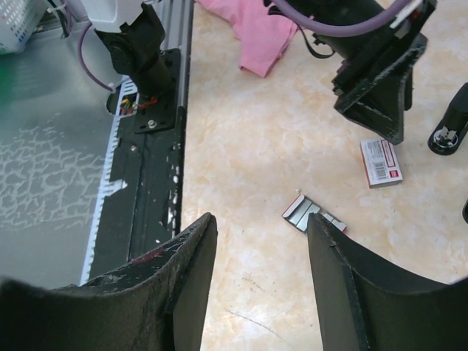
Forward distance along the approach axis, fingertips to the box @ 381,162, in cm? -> around 20cm
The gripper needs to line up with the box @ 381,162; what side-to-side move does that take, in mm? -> right: 145mm
